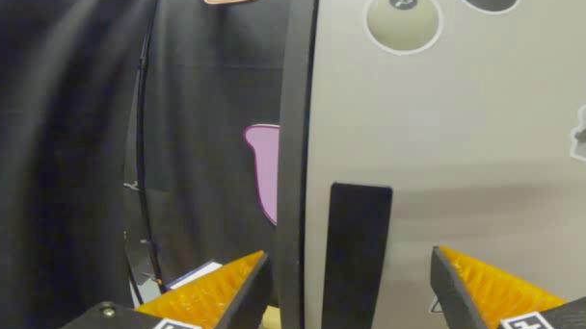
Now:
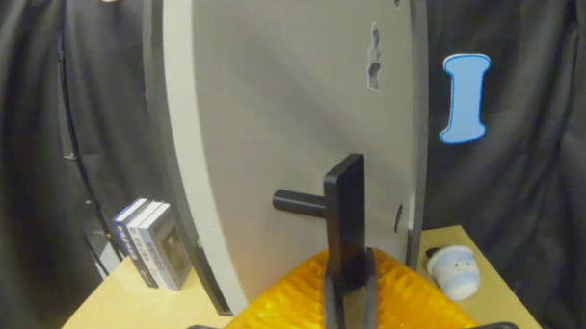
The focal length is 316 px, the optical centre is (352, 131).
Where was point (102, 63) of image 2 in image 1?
[195, 78]
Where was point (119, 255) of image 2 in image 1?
hidden
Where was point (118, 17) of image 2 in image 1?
[222, 28]
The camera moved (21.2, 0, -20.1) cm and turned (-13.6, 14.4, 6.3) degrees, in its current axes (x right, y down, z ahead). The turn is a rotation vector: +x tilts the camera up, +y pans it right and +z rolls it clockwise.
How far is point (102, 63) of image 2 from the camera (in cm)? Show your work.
Same point in image 1: (195, 78)
Lens distortion: too large to triangulate
Depth: about 73.5 cm
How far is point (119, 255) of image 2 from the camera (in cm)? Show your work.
Same point in image 1: hidden, so can't triangulate
Depth: about 86.7 cm
